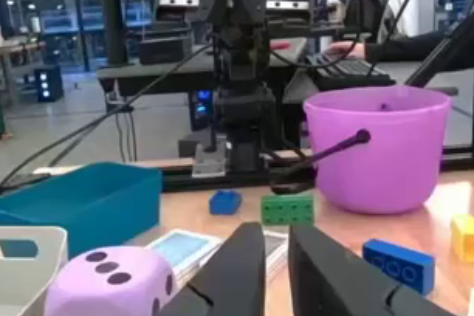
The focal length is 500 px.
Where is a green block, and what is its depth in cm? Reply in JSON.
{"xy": [287, 209], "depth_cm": 60.6}
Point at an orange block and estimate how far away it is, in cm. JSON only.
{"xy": [473, 233], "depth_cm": 48.3}
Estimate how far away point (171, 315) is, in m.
0.065
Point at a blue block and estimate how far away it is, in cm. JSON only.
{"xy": [403, 264], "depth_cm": 44.7}
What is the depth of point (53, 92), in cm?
532.6
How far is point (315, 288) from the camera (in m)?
0.083
